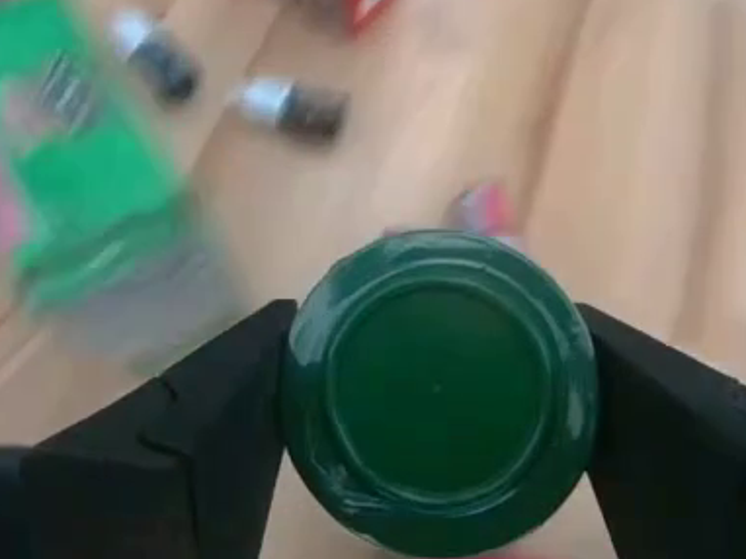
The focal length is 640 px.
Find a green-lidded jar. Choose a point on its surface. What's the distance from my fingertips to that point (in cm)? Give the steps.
Where the fingertips would meet: at (441, 324), depth: about 10.9 cm
Green-lidded jar: at (438, 380), depth: about 8.6 cm
Forward = object depth - fingertip depth = 8.6 - 10.9 = -2.3 cm
Right of the fingertips: about -0.3 cm
Down from the fingertips: about 0.4 cm
Straight-line distance = sqrt(forward^2 + right^2 + down^2) = sqrt((-2.3)^2 + (-0.3)^2 + 0.4^2) = 2.4 cm
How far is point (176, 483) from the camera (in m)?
0.06
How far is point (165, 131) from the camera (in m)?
0.27
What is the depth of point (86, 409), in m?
0.22
